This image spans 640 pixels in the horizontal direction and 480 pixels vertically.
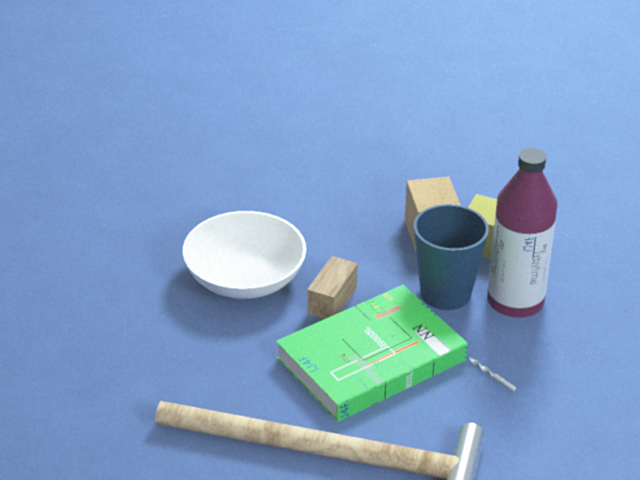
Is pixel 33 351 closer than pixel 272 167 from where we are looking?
Yes

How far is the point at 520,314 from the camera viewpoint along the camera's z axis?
179.4cm

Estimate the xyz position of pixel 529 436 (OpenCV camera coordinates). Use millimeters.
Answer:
(222, 208, 1648)

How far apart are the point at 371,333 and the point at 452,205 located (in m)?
0.184

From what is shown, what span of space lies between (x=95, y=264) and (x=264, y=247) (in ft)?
0.667

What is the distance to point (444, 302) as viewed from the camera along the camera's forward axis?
5.893ft

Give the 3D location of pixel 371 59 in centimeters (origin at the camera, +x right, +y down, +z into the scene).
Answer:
(7.4, -25.9, 223.1)

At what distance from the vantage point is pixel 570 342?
1.764 m

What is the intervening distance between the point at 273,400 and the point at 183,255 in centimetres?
27.2

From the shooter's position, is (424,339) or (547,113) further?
(547,113)

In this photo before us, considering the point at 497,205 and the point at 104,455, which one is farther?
the point at 497,205

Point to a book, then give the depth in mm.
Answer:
(371, 352), 1710 mm

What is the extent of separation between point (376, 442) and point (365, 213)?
1.376 feet

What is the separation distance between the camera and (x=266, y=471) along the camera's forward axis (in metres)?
1.605

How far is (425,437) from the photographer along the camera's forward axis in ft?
5.398

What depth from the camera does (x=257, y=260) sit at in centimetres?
186.6

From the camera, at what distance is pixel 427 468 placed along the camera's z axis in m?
1.586

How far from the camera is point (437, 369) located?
171.7 centimetres
